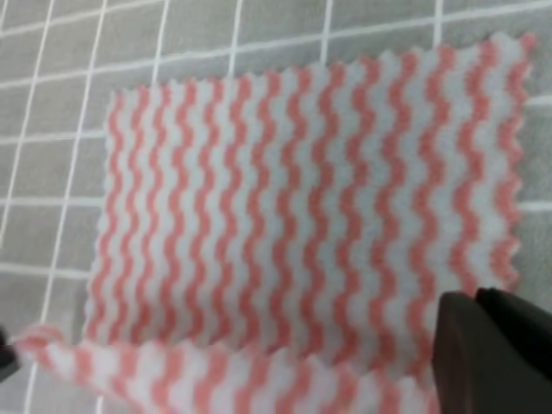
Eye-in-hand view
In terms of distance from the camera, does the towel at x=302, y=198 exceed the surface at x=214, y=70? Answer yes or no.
no
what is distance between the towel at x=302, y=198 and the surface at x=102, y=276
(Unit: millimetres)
113 mm
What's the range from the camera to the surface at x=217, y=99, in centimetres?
25.0 cm
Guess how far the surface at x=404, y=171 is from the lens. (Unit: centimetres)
20.1 cm
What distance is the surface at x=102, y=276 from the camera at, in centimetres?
26.3 cm
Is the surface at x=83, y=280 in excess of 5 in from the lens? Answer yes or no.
yes
